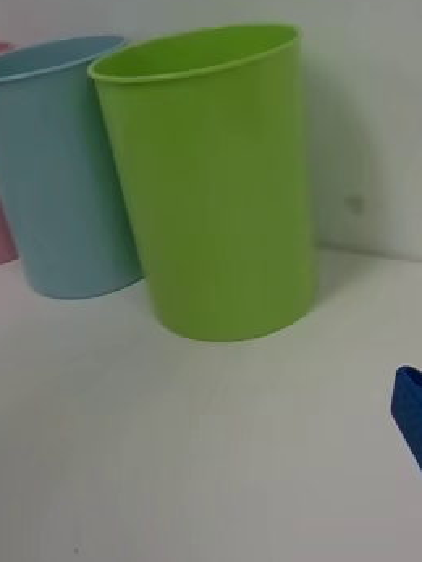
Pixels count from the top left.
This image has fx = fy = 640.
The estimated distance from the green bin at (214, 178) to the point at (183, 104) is 6cm.
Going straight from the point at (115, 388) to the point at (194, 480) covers 11cm.
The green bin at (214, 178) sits 45cm from the camera.
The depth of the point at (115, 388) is 50cm.
